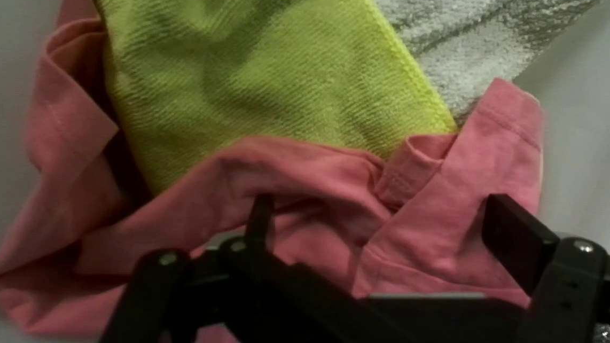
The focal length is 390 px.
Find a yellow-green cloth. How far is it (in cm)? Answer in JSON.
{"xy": [256, 49], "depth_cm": 15.0}
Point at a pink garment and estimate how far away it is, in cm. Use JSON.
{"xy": [380, 219], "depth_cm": 15.3}
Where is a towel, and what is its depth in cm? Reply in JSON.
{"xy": [477, 12], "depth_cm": 15.5}
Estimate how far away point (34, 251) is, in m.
0.162
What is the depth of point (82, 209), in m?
0.162
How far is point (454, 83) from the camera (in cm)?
16.3
